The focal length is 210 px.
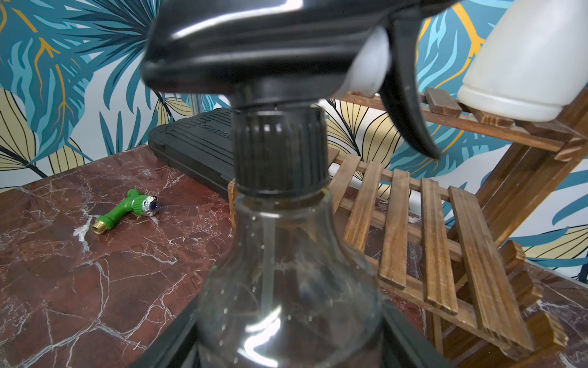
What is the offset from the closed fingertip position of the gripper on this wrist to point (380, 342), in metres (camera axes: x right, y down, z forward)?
(0.030, 0.000, -0.026)

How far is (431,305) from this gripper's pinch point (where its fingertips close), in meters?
0.162

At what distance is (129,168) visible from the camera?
527mm

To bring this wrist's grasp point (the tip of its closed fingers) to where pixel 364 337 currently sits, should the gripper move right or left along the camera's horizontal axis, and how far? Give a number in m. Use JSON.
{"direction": "right", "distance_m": 0.022}

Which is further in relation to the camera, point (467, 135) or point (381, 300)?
point (467, 135)

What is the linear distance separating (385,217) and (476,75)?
165 millimetres

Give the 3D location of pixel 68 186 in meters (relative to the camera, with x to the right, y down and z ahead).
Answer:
(-0.491, 0.012, 0.459)

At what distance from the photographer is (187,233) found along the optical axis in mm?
393

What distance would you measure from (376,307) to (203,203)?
0.447 metres

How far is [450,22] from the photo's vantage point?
0.368 meters

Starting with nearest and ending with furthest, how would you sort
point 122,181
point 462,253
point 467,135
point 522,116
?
point 522,116 < point 462,253 < point 467,135 < point 122,181

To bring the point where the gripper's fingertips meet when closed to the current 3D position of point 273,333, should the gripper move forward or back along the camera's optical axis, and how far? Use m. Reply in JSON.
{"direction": "back", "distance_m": 0.038}

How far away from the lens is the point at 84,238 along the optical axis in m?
0.364

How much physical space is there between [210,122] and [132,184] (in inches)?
9.77

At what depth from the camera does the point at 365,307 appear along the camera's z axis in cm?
6.4

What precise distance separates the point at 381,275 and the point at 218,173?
0.348 m

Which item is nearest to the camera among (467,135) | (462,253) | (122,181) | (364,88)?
(364,88)

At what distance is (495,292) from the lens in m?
0.190

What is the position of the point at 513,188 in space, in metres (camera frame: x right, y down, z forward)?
(0.260, 0.008, 0.239)

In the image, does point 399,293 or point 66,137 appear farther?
point 66,137

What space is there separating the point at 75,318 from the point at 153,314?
0.313ft

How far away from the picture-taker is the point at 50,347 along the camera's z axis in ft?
0.810

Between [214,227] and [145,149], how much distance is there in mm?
379

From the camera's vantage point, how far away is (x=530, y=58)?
0.563ft

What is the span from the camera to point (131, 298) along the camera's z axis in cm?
29.7

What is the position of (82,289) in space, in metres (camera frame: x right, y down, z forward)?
(-0.300, 0.147, 0.300)

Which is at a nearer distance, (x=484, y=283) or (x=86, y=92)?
(x=484, y=283)
